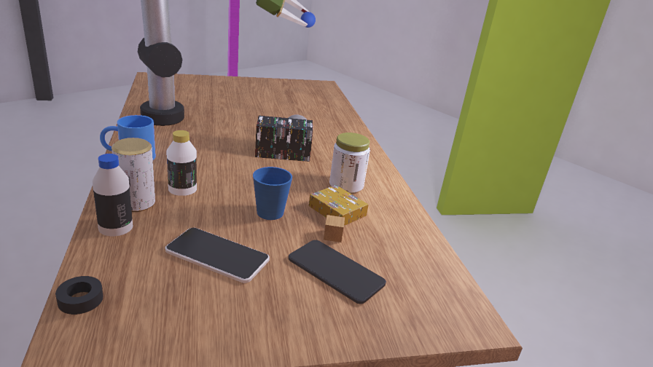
The distance between the lens and the box at pixel [338, 204] is 956 mm.
The block at pixel [334, 229] sits 882 mm from the camera.
Between the spot at pixel [554, 220] and the can at pixel [137, 170], the one that comes first in depth is the can at pixel [137, 170].
The bottle at pixel [112, 197] sits 802 mm from the camera.
Measured from the camera, the spot at pixel [240, 260] is 805 mm away.
